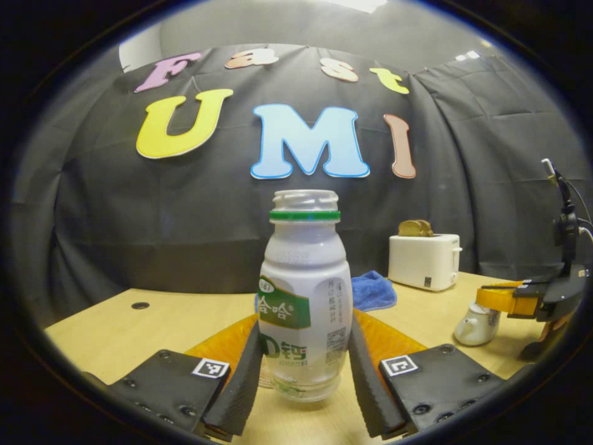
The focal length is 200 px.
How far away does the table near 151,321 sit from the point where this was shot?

29.1 centimetres

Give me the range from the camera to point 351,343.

9.0 centimetres

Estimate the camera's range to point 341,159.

59.1 centimetres

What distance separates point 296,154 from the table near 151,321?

64.5 centimetres

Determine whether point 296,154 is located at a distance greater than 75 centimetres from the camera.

No

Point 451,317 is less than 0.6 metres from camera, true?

Yes

